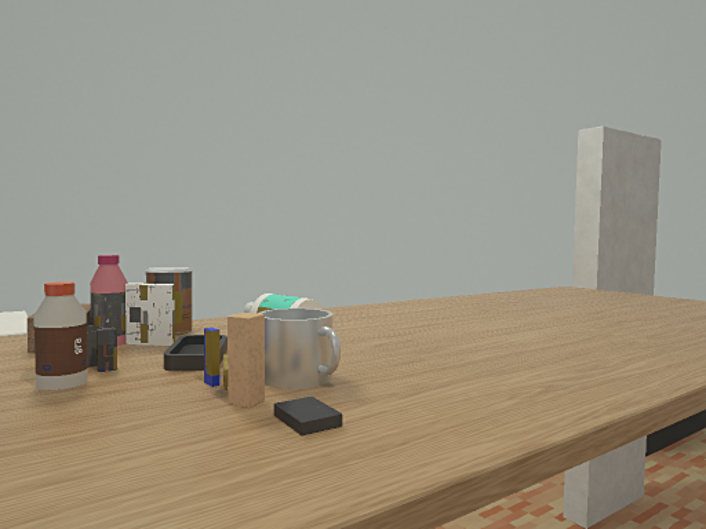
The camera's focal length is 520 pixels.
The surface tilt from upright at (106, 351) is 0 deg.
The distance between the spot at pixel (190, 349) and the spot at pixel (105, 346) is 12.3 centimeters.
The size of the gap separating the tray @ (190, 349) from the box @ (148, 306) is 3.1 centimeters.
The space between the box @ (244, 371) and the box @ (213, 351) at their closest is 5.3 centimeters.
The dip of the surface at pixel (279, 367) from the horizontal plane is 90 deg.
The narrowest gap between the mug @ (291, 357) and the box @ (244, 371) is 4.3 centimeters.
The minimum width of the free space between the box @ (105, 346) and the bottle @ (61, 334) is 2.2 centimeters.
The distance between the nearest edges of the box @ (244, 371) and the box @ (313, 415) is 3.5 centimeters.
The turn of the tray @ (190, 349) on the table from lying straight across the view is 83 deg.
